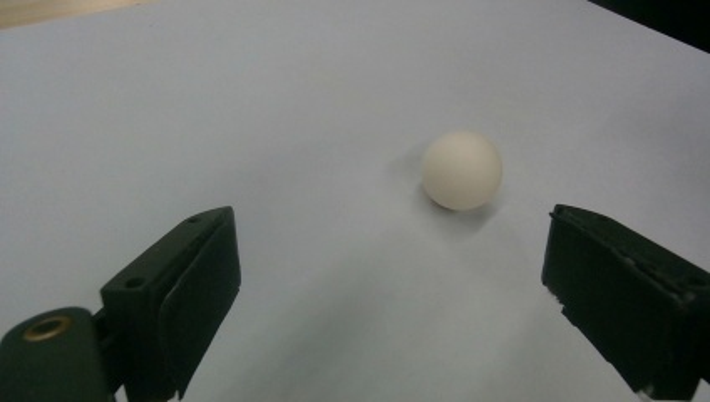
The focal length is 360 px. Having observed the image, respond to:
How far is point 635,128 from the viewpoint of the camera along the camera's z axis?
0.853ft

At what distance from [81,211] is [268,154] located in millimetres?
93

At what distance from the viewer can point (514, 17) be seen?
348 millimetres

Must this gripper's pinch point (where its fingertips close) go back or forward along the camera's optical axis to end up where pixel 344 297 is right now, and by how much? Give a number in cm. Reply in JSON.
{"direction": "forward", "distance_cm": 4.5}

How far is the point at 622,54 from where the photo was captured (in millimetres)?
326

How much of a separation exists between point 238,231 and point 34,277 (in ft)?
0.270

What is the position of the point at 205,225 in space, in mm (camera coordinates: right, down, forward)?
(-31, 5, 75)

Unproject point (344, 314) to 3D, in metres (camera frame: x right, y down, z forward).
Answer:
(-0.005, 0.048, 0.154)

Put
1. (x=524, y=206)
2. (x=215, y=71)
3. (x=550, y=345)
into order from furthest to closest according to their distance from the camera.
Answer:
(x=215, y=71) > (x=524, y=206) > (x=550, y=345)

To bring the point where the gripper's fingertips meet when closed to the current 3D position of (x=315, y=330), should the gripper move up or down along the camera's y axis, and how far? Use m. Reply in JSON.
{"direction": "down", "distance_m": 0.046}

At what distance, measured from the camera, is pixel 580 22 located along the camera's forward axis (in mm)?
357

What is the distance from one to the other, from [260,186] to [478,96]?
0.169 m

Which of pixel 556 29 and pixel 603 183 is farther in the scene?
pixel 556 29

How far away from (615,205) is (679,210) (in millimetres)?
41

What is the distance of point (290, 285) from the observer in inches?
6.26

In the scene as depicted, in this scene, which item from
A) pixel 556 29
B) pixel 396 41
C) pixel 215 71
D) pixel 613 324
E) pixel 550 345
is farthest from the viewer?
pixel 556 29

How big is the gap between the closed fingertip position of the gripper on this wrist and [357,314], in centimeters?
5.8

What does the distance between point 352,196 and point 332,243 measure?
0.101ft

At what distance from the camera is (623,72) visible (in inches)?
12.03

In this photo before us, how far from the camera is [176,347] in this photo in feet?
0.216

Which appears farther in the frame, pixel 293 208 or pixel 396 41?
pixel 396 41

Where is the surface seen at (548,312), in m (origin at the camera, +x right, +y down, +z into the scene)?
(0.088, 0.051, 0.165)

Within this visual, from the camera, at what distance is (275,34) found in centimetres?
28.0

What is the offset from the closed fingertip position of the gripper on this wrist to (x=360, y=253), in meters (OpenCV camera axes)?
(-0.007, 0.017, 0.059)

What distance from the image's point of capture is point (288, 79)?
247 mm

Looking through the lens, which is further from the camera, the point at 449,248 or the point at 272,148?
the point at 272,148

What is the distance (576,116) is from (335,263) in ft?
0.697
